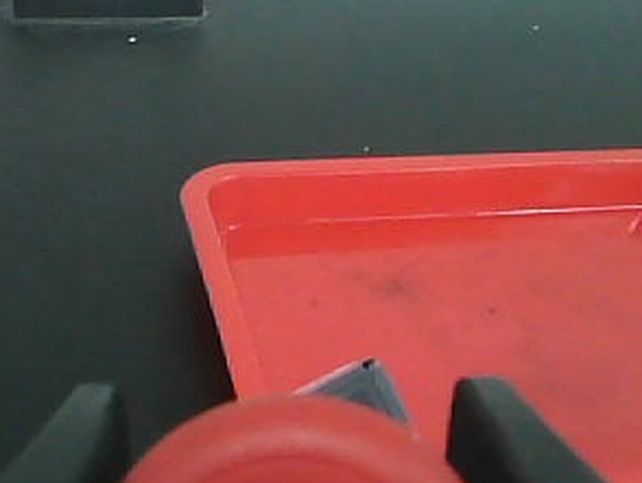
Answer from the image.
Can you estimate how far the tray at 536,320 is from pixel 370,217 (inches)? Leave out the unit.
4.5
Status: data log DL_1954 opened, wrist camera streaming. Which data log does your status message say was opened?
The status message says data log DL_1954 was opened.
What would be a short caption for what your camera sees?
Gripper over a tray
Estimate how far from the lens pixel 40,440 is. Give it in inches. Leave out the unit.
3.9
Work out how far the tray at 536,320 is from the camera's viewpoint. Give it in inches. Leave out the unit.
22.6
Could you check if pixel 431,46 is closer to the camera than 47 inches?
yes
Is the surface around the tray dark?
Yes, the surface around it is dark.
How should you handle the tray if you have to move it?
Grip it firmly by the rim and keep it level so that nothing inside slides out.
